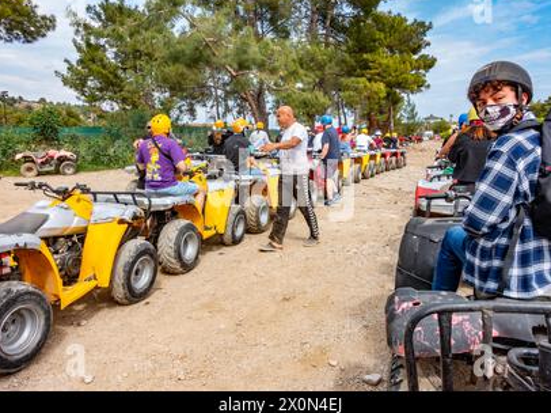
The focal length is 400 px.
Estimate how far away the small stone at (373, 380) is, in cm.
266.6
